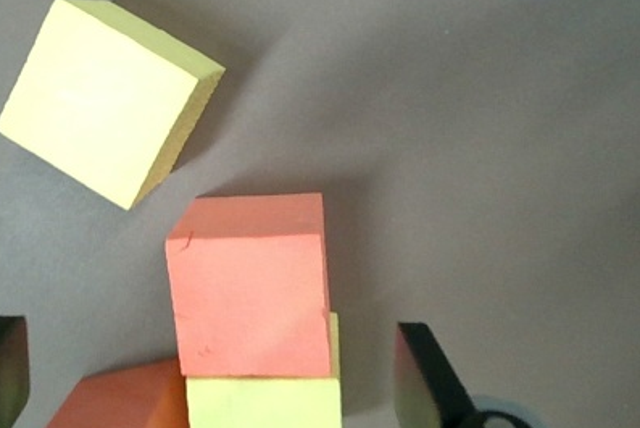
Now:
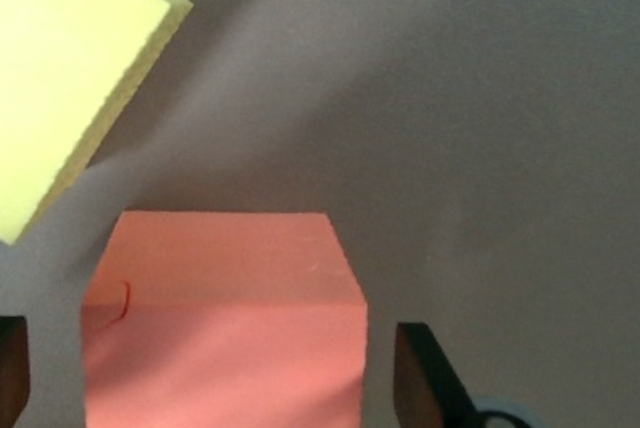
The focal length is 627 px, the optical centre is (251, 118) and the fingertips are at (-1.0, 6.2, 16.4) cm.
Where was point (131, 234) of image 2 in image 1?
[198, 209]
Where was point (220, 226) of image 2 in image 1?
[250, 203]
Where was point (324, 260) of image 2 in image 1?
[306, 216]
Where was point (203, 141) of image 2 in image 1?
[240, 152]
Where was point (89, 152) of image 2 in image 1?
[169, 162]
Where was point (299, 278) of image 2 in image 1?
[288, 225]
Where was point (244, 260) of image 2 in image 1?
[259, 218]
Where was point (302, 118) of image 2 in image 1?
[297, 134]
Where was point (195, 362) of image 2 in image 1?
[229, 271]
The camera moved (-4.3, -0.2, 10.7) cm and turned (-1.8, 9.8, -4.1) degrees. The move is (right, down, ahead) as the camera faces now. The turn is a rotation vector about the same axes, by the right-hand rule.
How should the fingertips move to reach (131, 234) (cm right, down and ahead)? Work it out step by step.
Match in image 1: (198, 209)
Lens distortion: small
Corrected for the turn = (198, 209) rotated by (1.8, -9.8, 4.1) degrees = (82, 183)
Parallax in y = 183 − 234 = -51 px
Pixels from centre = 183 − 118 = 65 px
Depth = (focal length × move down − pixels from centre × move ahead) / parallax = (627 × (-0.2) − 65 × 10.7) / (-51) = (-125.4 − 695.5) / (-51) = -820.9 / (-51) = 16.1 cm
Right of the camera = (x − centre x) × depth / focal length = (131 − 251) × 16.1 / 627 = -3.1 cm
Down from the camera = (y − centre y) × depth / focal length = (234 − 118) × 16.1 / 627 = 3.0 cm
Offset = (right, down, depth) − fingertips = (-3.1, 3.0, 16.1) − (-1.0, 6.2, 16.4) = (-2.1, -3.2, -0.3) cm
Is that point where the fingertips would close? no
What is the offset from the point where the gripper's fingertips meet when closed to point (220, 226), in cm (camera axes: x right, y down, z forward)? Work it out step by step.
Match in image 1: (250, 203)
Lens distortion: small
Corrected for the turn = (250, 203) rotated by (1.8, -9.8, 4.1) degrees = (136, 180)
Parallax in x = 136 − 220 = -84 px
Pixels from centre = 136 − 251 = -115 px
Depth = (focal length × move right − pixels from centre × move ahead) / parallax = (627 × (-4.3) − (-115) × 10.7) / (-84) = (-2696.1 − (-1230.5)) / (-84) = -1465.6 / (-84) = 17.4 cm
Right of the camera = (x − centre x) × depth / focal length = (220 − 251) × 17.4 / 627 = -0.9 cm
Down from the camera = (y − centre y) × depth / focal length = (226 − 118) × 17.4 / 627 = 3.0 cm
Offset = (right, down, depth) − fingertips = (-0.9, 3.0, 17.4) − (-1.0, 6.2, 16.4) = (0.1, -3.2, 1.0) cm
Is that point where the fingertips would close? no
